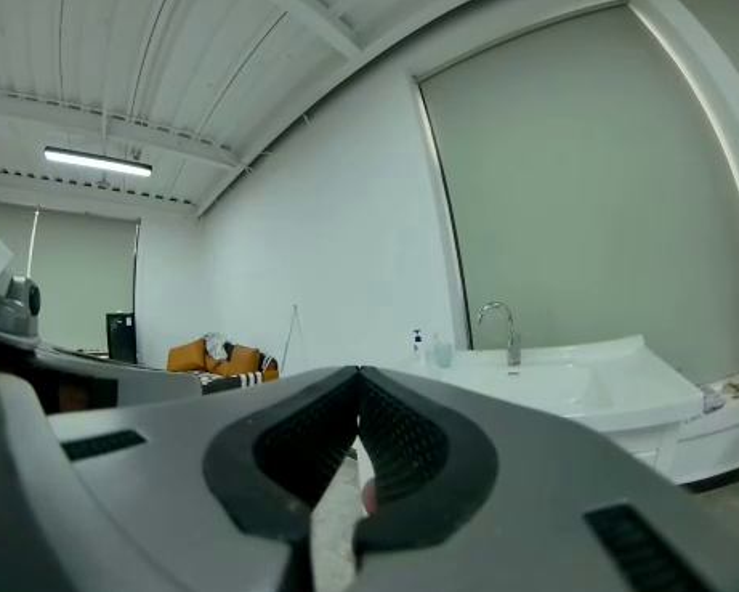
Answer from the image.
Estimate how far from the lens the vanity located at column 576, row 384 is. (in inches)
26.0 in

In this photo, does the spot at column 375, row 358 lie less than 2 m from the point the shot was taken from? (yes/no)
Yes

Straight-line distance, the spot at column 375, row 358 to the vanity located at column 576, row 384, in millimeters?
982 mm

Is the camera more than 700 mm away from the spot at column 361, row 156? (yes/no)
Yes

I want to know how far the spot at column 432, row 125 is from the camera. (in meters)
1.235 m

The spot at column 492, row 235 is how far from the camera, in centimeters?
112.0 cm

